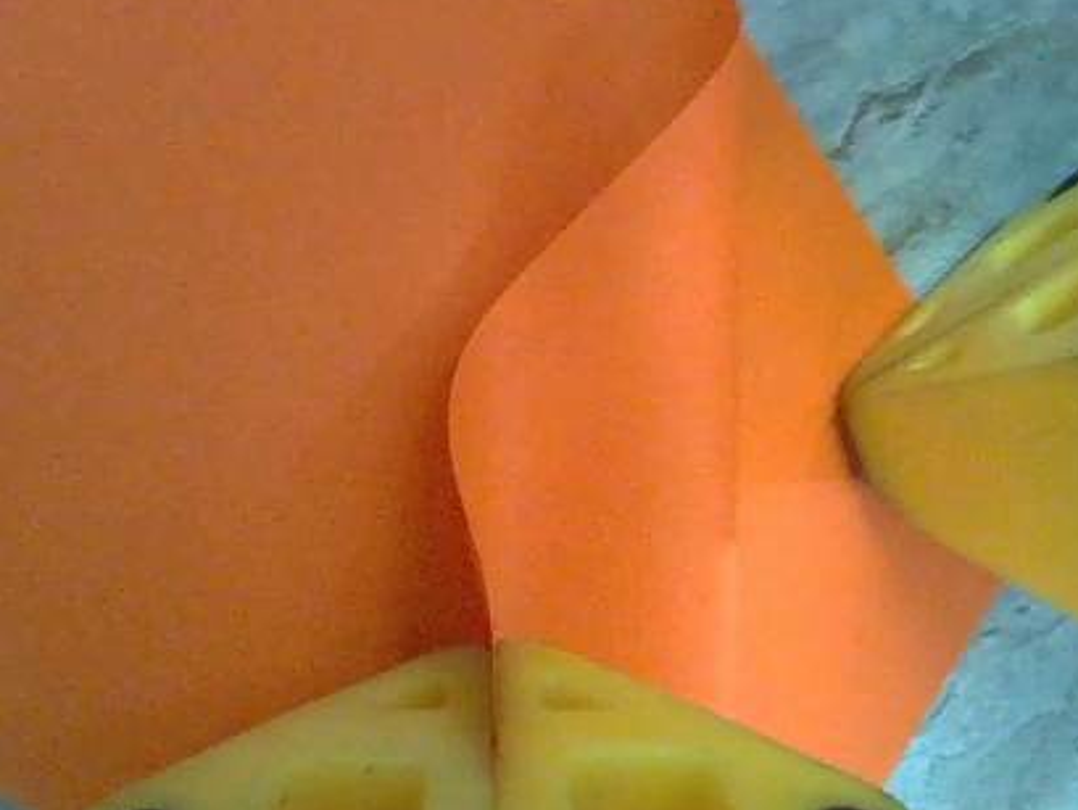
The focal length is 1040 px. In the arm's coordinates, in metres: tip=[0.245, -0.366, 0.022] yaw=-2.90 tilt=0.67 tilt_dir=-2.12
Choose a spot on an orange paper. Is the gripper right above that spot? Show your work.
Orange paper: pixel (125, 62)
Where the gripper would land: (458, 685)
Error right in the picture ≈ -0.031 m
Error up in the picture ≈ 0.056 m
Picture right, in the arm's axes = (cos(yaw), sin(yaw)) = (cos(-2.90), sin(-2.90)) = (-0.971, -0.239)
Picture up, in the arm's axes = (-sin(yaw), cos(yaw)) = (0.239, -0.971)
Move = error right × picture right + error up × picture up = -0.031 × (-0.971, -0.239) + 0.056 × (0.239, -0.971) = (0.043, -0.047) m
Target = tip + move = (0.245, -0.366) + (0.043, -0.047) = (0.288, -0.413) m
Length of the move = √(0.043² + (-0.047)²) = 0.064 m
Lined up (within 0.02 m)? 0.064 ≥ 0.02, so no
